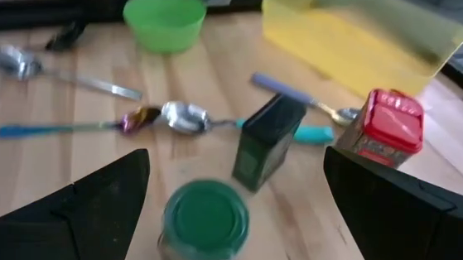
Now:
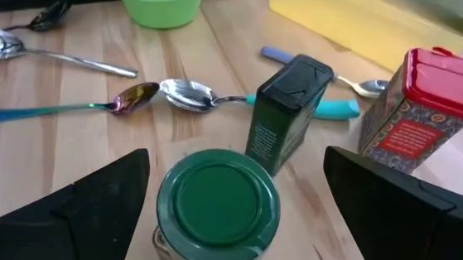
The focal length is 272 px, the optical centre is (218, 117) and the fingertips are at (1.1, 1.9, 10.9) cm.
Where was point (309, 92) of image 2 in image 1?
[284, 128]
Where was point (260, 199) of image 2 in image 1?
[235, 217]
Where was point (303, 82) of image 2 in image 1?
[279, 120]
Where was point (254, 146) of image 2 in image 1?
[240, 167]
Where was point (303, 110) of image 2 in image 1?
[279, 143]
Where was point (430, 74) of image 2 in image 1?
[384, 114]
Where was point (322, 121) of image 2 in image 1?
[301, 144]
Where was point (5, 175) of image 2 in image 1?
[28, 185]
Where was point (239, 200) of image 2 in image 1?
[221, 217]
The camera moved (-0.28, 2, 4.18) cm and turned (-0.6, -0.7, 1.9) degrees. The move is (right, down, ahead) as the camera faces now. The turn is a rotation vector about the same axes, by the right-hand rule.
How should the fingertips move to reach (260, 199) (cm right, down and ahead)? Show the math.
In image 1: (235, 217)
Lens distortion: small
Corrected for the turn = (235, 217) rotated by (0.6, 0.7, -1.9) degrees = (242, 213)
Disparity in x = 242 - 260 = -18 px
Pixels from centre = 242 - 218 = 24 px
Depth = (focal length * move right - pixels from centre * move ahead) / disparity = (272 * (-0.28) - 24 * 4.18) / (-18) = (-76.16 - 100.32) / (-18) = -176.48 / (-18) = 9.8 cm
Right of the camera = (x - centre x) * depth / focal length = (260 - 218) * 9.8 / 272 = 1.5 cm
Down from the camera = (y - centre y) * depth / focal length = (199 - 117) * 9.8 / 272 = 3.0 cm
From the fingertips = (right, down, depth) - fingertips = (1.5, 3.0, 9.8) - (1.1, 1.9, 10.9) = (0.4, 1.1, -1.1) cm
If I closed now, would that point be between the fingertips? yes
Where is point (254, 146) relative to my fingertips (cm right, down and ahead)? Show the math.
In image 1: (240, 167)
Lens distortion: small
Corrected for the turn = (240, 167) rotated by (0.6, 0.7, -1.9) degrees = (245, 163)
Disparity in y = 163 - 146 = 17 px
Pixels from centre = 163 - 117 = 46 px
Depth = (focal length * move down - pixels from centre * move ahead) / disparity = (272 * 2 - 46 * 4.18) / 17 = (544 - 192.28) / 17 = 351.72 / 17 = 20.7 cm
Right of the camera = (x - centre x) * depth / focal length = (254 - 218) * 20.7 / 272 = 2.7 cm
Down from the camera = (y - centre y) * depth / focal length = (146 - 117) * 20.7 / 272 = 2.2 cm
From the fingertips = (right, down, depth) - fingertips = (2.7, 2.2, 20.7) - (1.1, 1.9, 10.9) = (1.6, 0.3, 9.8) cm
If I closed now, would that point be between the fingertips? no
